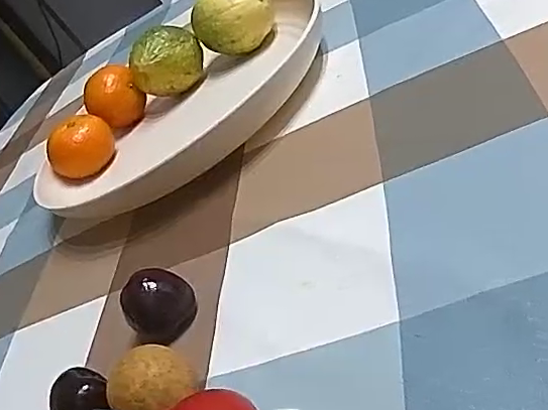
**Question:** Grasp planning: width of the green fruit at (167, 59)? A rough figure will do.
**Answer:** 44 mm

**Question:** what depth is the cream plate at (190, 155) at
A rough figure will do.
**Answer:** 264 mm

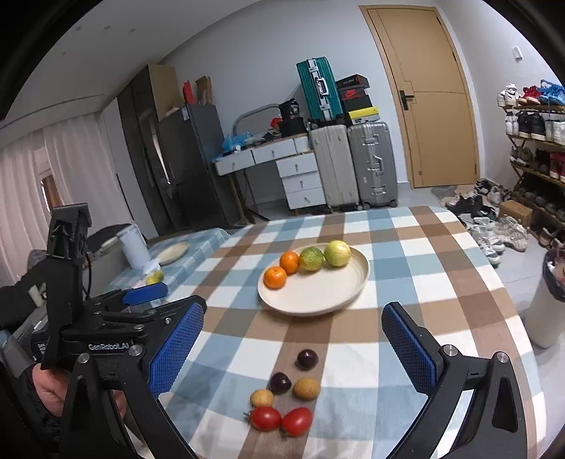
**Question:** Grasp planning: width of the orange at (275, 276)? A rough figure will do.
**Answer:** 41 mm

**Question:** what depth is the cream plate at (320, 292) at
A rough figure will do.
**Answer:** 356 mm

